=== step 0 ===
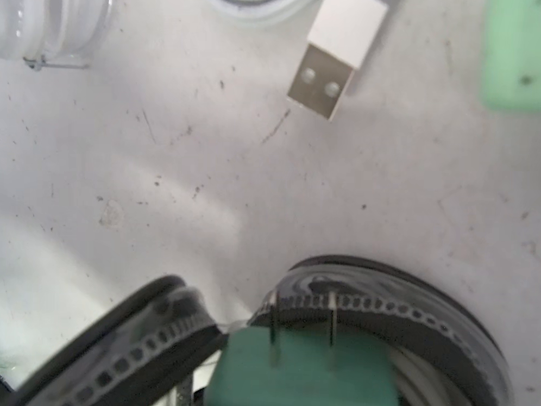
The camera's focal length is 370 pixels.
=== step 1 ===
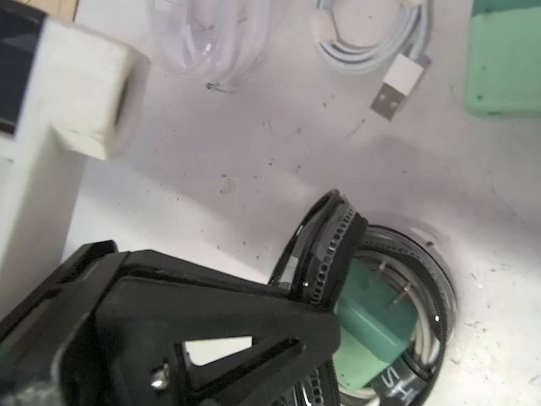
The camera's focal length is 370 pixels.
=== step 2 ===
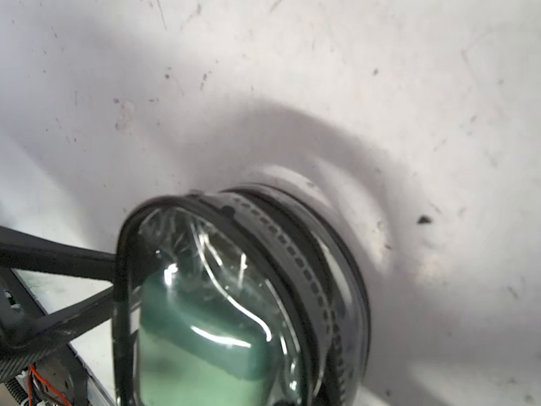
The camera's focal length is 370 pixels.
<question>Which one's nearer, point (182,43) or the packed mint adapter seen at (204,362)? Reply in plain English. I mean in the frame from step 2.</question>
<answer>The packed mint adapter seen at (204,362) is in front.</answer>
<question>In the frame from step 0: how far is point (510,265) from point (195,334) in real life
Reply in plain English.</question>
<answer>Roughly 7.0 centimeters in a straight line.</answer>
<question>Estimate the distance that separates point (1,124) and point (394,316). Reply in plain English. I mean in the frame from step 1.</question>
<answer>About 14.8 centimeters.</answer>
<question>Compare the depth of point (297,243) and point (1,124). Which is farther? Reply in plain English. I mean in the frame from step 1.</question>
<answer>Point (297,243), I'd say.</answer>
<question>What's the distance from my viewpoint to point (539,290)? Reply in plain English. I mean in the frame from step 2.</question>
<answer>About 7.0 centimeters.</answer>
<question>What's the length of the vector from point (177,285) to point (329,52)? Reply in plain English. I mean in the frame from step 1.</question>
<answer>Best guess: 13.1 centimeters.</answer>
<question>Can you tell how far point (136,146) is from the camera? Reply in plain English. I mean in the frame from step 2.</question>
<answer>Looks like 15.9 centimeters.</answer>
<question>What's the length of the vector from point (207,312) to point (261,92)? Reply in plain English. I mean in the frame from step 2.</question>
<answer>Just about 5.9 centimeters.</answer>
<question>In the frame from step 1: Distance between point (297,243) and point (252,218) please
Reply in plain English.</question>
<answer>Close to 9.7 centimeters.</answer>
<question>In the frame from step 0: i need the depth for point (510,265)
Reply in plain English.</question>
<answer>Approximately 8.0 centimeters.</answer>
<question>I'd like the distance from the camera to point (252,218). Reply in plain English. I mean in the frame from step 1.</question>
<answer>About 23.5 centimeters.</answer>
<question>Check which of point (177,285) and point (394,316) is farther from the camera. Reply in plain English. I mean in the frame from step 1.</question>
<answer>My answer is point (394,316).</answer>
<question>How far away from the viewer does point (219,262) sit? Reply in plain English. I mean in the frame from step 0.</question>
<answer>I'd estimate 13.2 centimeters.</answer>
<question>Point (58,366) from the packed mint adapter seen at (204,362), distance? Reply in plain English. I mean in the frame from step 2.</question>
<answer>That's roughly 22.7 centimeters.</answer>
